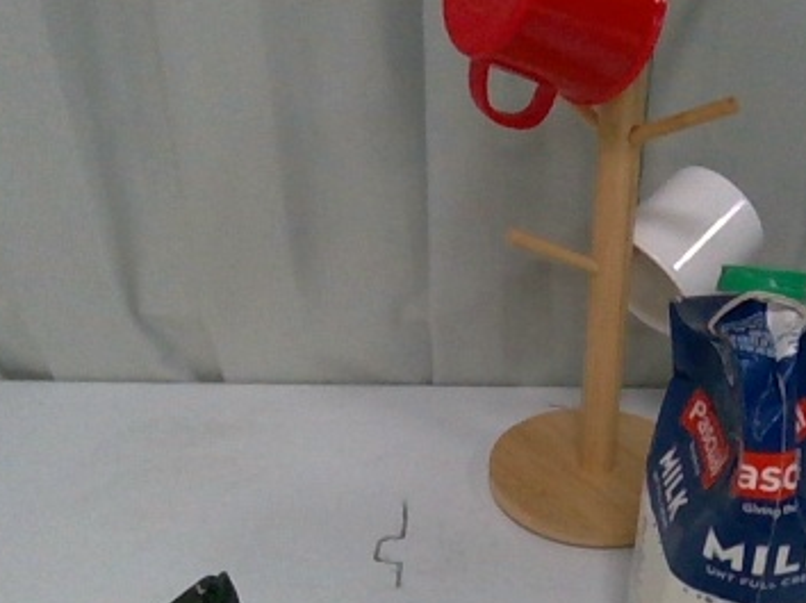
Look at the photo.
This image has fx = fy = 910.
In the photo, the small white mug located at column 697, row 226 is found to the right of the gripper.
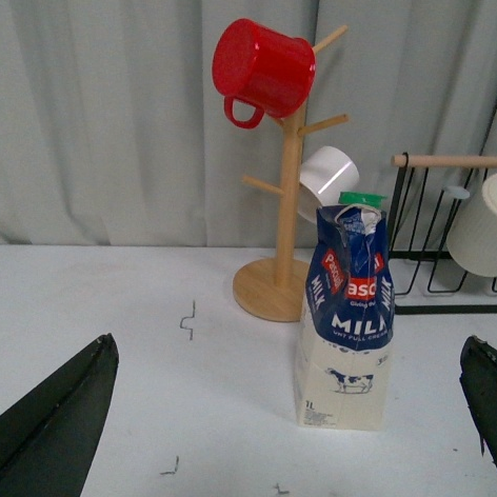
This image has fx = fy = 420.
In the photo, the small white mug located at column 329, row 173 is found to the right of the gripper.
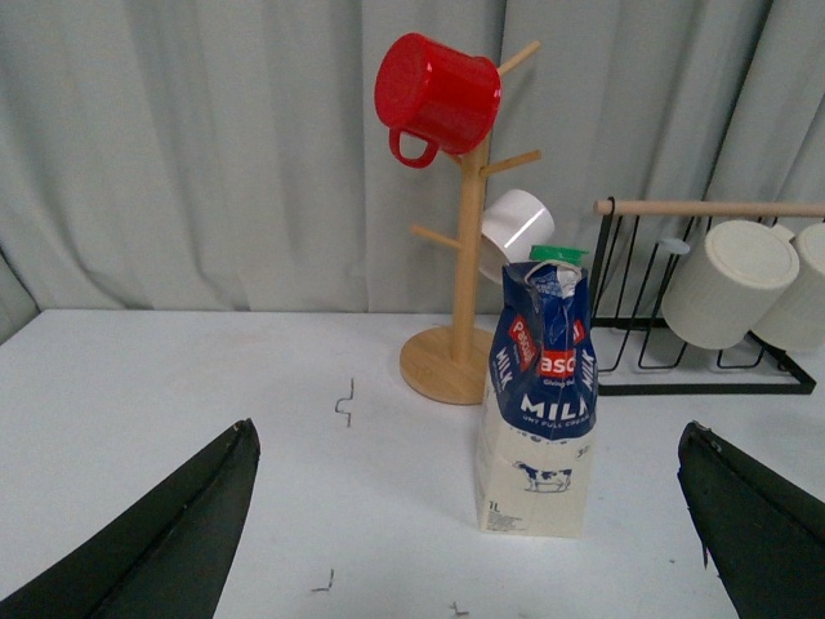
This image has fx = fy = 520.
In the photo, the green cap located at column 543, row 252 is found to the right of the gripper.
